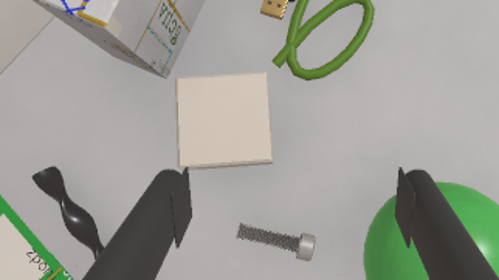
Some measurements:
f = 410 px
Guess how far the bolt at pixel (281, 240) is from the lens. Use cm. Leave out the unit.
19.9
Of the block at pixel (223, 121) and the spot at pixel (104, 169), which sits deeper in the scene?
spot at pixel (104, 169)
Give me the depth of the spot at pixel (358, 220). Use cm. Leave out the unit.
20.4
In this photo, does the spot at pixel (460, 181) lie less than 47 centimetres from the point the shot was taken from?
yes
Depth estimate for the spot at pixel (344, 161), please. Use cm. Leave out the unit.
20.7
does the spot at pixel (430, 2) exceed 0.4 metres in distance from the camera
no
